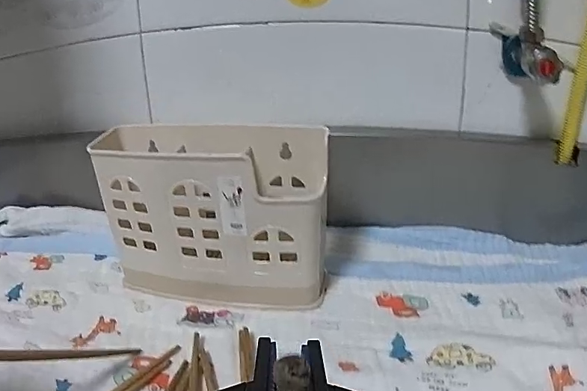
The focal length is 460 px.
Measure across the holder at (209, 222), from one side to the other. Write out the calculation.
Real size ≈ 15.4 cm
Opposite edges: (206, 300), (208, 124)
Size in the image = √((208 - 206)² + (300 - 124)²) = 176 px
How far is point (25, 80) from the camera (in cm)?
47.5
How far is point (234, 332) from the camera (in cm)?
37.2
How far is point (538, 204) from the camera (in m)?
0.45
